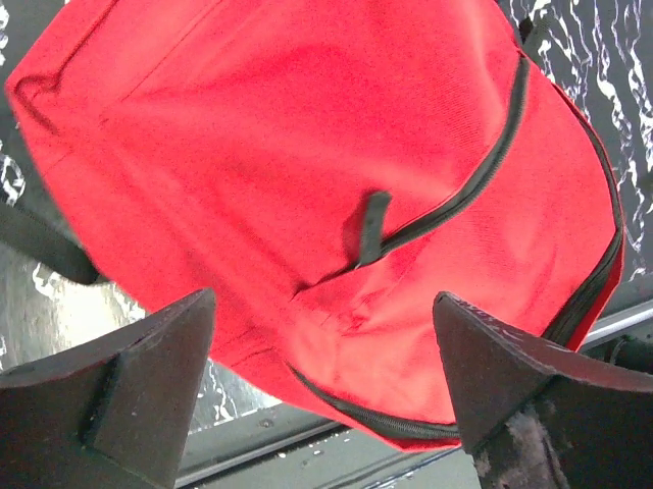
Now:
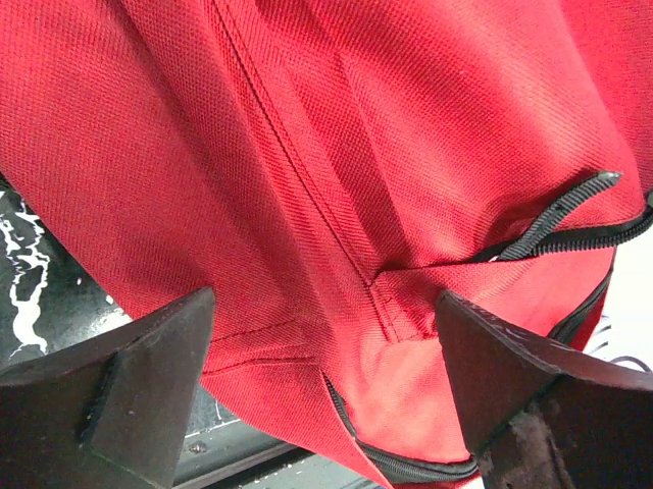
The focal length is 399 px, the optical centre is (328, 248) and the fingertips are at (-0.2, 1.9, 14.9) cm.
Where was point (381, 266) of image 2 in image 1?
[295, 285]
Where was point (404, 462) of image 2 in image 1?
[406, 422]
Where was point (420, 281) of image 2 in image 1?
[328, 291]
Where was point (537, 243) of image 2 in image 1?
[381, 247]
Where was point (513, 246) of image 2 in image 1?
[363, 254]
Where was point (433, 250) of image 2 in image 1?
[318, 270]
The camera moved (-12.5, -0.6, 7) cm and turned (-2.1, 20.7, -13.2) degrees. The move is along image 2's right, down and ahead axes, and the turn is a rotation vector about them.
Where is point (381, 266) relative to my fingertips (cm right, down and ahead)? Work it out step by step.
Same point in image 1: (295, 285)
Lens distortion: small
Corrected for the turn = (295, 285) rotated by (2.1, -20.7, 13.2) degrees = (133, 246)
Shift in x = 133 - 381 = -248 px
Pixels from centre = 133 - 328 = -195 px
Depth = (focal length * move right - pixels from centre * move ahead) / shift = (399 * (-12.5) - (-195) * 7) / (-248) = (-4987.5 - (-1365)) / (-248) = -3622.5 / (-248) = 14.6 cm
Right of the camera = (x - centre x) * depth / focal length = (381 - 328) * 14.6 / 399 = 1.9 cm
Down from the camera = (y - centre y) * depth / focal length = (266 - 248) * 14.6 / 399 = 0.7 cm
Offset = (right, down, depth) - fingertips = (1.9, 0.7, 14.6) - (-0.2, 1.9, 14.9) = (2.1, -1.2, -0.3) cm
Between the fingers? maybe
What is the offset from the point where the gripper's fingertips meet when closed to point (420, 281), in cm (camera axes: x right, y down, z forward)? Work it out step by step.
Same point in image 1: (328, 291)
Lens distortion: small
Corrected for the turn = (328, 291) rotated by (2.1, -20.7, 13.2) degrees = (170, 260)
Shift in x = 170 - 420 = -250 px
Pixels from centre = 170 - 328 = -158 px
Depth = (focal length * move right - pixels from centre * move ahead) / shift = (399 * (-12.5) - (-158) * 7) / (-250) = (-4987.5 - (-1106)) / (-250) = -3881.5 / (-250) = 15.5 cm
Right of the camera = (x - centre x) * depth / focal length = (420 - 328) * 15.5 / 399 = 3.6 cm
Down from the camera = (y - centre y) * depth / focal length = (281 - 248) * 15.5 / 399 = 1.3 cm
Offset = (right, down, depth) - fingertips = (3.6, 1.3, 15.5) - (-0.2, 1.9, 14.9) = (3.8, -0.6, 0.6) cm
Between the fingers? maybe
